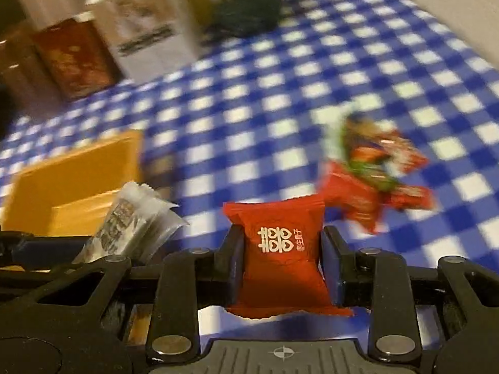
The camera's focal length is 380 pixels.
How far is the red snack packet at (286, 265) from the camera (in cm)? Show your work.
True size ~ 3.8 cm
Endpoints: (284, 201), (289, 312)
Size in pixels = sqrt((289 - 284)**2 + (312 - 201)**2) = 111 px
Depth = focal length * true size / size in pixels = 380 * 3.8 / 111 = 13.0 cm
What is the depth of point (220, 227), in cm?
38.0
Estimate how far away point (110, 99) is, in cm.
64.9
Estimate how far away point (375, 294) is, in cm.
7.4
